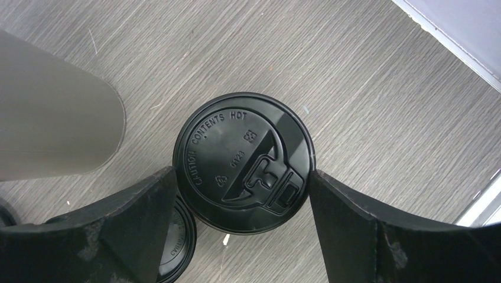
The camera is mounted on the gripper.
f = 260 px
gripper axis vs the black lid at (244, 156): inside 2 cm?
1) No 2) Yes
2) Yes
